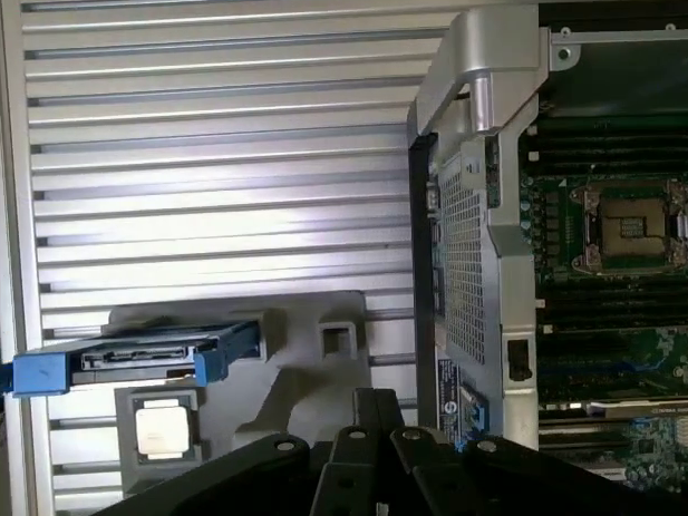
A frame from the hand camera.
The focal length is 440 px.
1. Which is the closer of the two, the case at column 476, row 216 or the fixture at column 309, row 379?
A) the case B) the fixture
A) the case
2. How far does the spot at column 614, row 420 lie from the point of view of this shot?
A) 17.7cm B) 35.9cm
B) 35.9cm
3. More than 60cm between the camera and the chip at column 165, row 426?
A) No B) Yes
A) No
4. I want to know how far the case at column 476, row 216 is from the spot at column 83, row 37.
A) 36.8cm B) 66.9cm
A) 36.8cm
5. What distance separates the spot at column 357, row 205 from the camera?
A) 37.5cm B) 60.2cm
A) 37.5cm
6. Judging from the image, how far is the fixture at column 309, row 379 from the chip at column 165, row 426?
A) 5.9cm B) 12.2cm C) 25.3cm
B) 12.2cm
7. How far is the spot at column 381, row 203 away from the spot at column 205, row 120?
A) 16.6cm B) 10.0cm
A) 16.6cm
